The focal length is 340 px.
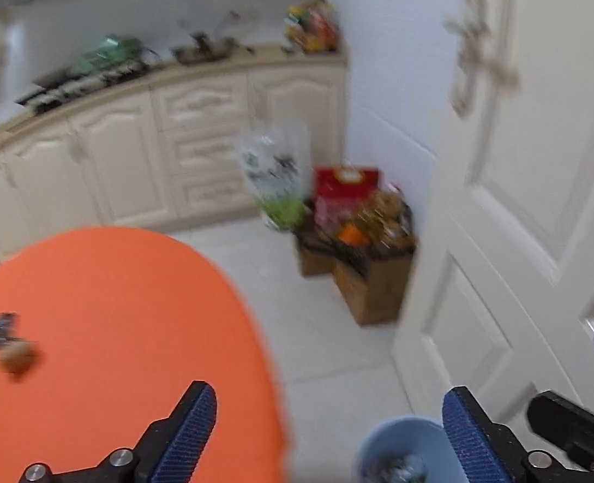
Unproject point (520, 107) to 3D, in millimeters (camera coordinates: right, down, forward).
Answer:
(301, -204, 396)

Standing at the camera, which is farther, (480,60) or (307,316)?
(307,316)

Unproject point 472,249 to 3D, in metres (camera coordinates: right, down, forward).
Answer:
(0.302, 0.005, 0.558)

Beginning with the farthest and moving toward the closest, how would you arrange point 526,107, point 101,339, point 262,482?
point 526,107 → point 101,339 → point 262,482

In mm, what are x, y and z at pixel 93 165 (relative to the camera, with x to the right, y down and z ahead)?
(-963, -395, 1441)

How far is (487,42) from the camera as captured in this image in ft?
1.378

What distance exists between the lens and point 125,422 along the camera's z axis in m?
0.219

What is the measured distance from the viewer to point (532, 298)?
0.407 meters

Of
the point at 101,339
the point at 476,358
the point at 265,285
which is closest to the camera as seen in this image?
the point at 101,339

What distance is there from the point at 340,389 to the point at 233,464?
2.883ft

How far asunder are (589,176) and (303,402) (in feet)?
3.067

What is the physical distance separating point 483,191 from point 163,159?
4.553ft

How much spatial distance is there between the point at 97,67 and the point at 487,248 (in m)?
1.666

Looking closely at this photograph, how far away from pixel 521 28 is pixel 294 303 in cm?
115.0

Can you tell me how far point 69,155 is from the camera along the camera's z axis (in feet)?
4.521

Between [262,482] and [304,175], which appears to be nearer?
[262,482]

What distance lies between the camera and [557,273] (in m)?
0.359

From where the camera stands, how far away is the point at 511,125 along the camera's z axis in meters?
0.422

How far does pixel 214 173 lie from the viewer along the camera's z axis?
5.283ft

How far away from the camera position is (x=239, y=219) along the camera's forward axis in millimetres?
1774

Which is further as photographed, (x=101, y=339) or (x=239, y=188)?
(x=239, y=188)

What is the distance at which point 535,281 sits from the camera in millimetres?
403

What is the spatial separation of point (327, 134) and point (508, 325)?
1305 millimetres
